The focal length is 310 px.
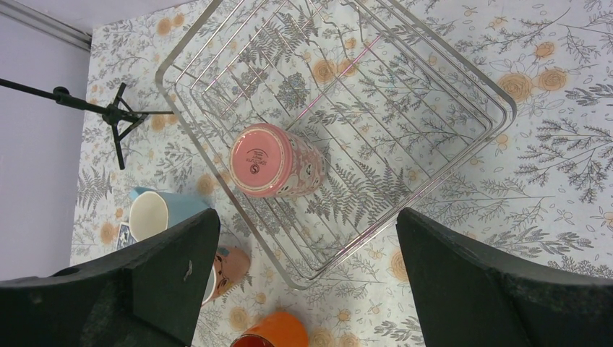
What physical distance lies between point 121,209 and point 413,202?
0.581 meters

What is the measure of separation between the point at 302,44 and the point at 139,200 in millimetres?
360

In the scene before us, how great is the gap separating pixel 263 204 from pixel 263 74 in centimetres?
22.5

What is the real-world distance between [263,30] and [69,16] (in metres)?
0.491

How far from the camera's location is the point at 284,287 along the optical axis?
1.608ft

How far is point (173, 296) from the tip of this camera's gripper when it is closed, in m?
0.069

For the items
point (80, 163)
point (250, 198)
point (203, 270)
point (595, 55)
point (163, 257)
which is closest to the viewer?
point (163, 257)

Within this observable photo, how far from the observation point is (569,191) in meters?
0.360

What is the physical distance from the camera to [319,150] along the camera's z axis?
19.16 inches

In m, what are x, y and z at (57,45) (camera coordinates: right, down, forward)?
(-0.592, -0.308, 0.726)

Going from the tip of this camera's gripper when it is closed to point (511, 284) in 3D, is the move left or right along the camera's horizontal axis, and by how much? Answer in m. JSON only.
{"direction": "right", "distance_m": 0.044}

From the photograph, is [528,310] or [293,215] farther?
[293,215]

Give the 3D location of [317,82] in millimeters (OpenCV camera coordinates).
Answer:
(13, -150, 498)

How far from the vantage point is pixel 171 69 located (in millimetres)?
627

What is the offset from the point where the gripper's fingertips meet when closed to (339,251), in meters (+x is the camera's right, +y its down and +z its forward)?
(0.044, 0.090, 0.307)

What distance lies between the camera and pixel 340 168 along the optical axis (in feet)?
1.545

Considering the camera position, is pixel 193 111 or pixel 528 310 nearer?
pixel 528 310

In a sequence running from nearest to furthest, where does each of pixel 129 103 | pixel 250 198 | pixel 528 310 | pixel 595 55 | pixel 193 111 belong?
1. pixel 528 310
2. pixel 595 55
3. pixel 250 198
4. pixel 193 111
5. pixel 129 103

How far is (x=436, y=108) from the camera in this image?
425 millimetres

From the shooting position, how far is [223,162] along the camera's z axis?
0.557 m

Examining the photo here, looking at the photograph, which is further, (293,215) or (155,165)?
(155,165)

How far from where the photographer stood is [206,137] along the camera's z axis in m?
0.568

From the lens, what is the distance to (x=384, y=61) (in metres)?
0.459

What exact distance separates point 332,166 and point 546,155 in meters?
0.272

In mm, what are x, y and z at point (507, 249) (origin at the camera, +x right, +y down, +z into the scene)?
(242, 88, 379)

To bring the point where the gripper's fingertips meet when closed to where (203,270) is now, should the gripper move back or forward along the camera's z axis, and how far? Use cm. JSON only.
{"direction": "back", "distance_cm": 2.3}

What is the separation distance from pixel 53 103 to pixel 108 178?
238 mm
